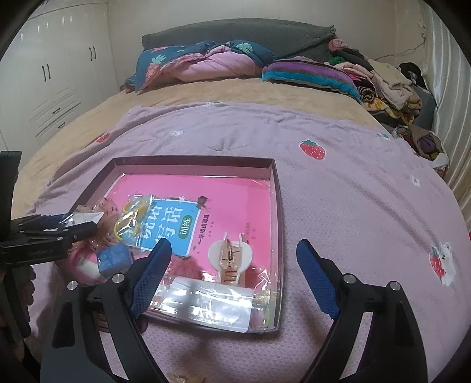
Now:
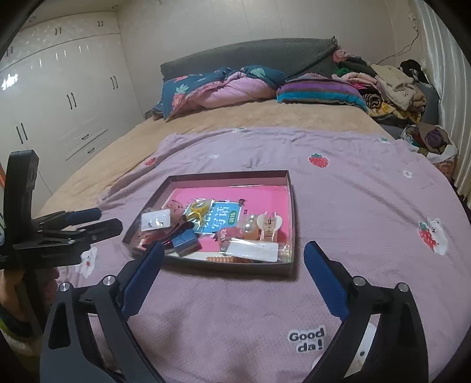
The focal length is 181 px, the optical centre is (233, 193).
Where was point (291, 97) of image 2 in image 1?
[278, 76]
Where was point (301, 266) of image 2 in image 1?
[287, 317]
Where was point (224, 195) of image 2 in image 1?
[180, 189]
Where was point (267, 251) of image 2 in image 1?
[233, 307]
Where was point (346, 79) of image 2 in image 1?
[341, 68]
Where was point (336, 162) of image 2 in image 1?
[335, 155]
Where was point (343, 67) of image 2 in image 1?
[338, 56]
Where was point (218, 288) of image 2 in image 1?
[160, 340]
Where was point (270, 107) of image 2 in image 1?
[253, 84]
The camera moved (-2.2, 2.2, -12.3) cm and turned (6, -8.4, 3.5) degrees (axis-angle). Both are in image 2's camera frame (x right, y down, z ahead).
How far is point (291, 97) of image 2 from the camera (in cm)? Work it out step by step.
Match in image 1: (278, 76)
Lens distortion: too large to triangulate
Estimated depth ≈ 101.3 cm
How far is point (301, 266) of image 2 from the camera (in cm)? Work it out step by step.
Match in image 1: (287, 317)
Lens distortion: too large to triangulate
Estimated depth ≈ 24.0 cm
